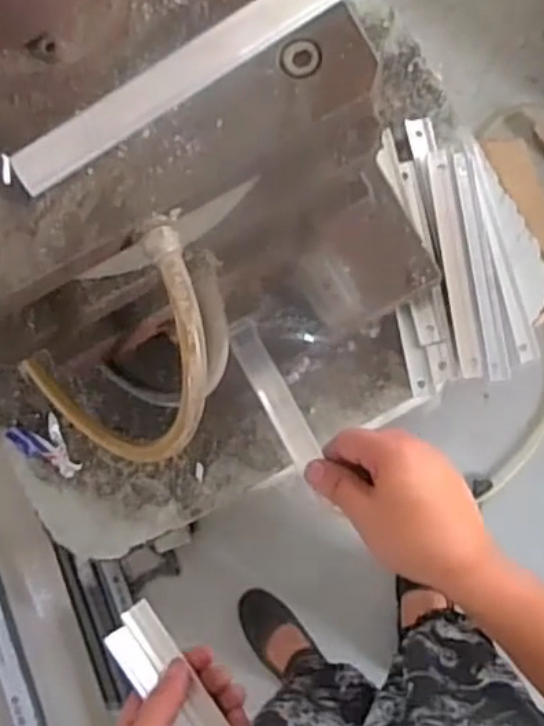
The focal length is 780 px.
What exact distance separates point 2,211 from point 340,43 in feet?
0.500

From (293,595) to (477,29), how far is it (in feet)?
3.742

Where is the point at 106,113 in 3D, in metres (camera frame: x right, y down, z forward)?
(-0.067, -0.101, 0.325)

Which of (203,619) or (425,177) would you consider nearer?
(425,177)

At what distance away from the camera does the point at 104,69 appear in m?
0.328

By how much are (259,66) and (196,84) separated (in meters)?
0.026

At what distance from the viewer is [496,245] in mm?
560

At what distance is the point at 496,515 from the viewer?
137.9 cm

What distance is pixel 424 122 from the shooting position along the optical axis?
1.914ft

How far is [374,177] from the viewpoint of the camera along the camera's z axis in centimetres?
53.1

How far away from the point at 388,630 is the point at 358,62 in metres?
1.270

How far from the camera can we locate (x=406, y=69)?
595 millimetres

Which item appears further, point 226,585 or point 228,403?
point 226,585

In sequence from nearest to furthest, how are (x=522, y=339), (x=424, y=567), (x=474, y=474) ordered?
(x=424, y=567) → (x=522, y=339) → (x=474, y=474)

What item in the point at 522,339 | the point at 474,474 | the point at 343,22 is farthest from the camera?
the point at 474,474

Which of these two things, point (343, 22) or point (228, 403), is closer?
point (343, 22)

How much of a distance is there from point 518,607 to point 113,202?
0.280m

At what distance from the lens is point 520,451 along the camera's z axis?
140.1cm

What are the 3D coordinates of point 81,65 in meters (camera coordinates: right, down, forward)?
(-0.076, -0.120, 0.324)

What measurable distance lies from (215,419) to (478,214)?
241mm

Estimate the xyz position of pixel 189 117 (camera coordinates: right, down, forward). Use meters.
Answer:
(-0.033, -0.099, 0.321)

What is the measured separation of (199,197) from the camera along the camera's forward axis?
32.2 centimetres

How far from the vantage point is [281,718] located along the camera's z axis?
821 millimetres
